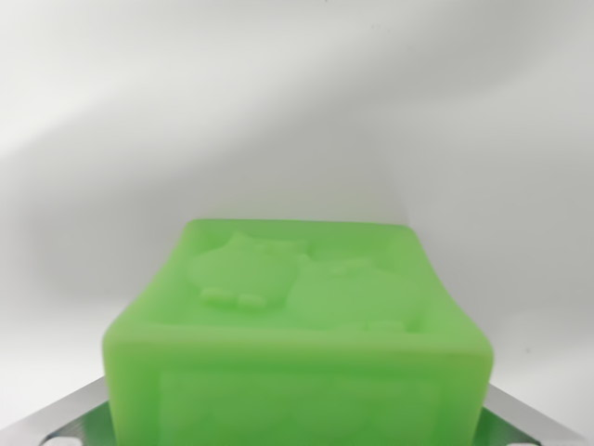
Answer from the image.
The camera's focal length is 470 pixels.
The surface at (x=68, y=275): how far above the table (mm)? It's 0 millimeters up.
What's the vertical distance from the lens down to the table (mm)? The camera is at 107 millimeters.
